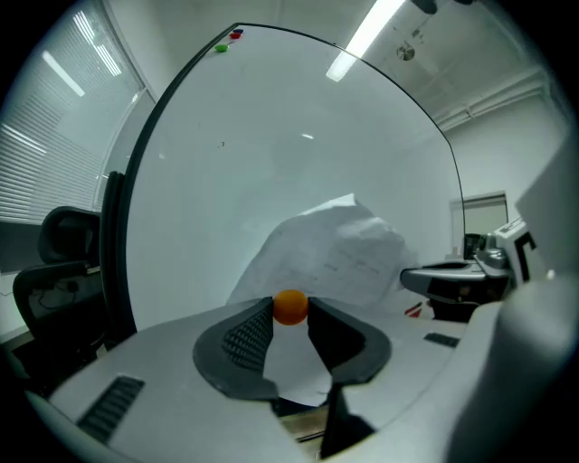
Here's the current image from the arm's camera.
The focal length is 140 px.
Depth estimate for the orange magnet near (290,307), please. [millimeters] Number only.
101
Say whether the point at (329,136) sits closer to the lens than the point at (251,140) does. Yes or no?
No
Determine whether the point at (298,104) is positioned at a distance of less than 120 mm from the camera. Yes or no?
No
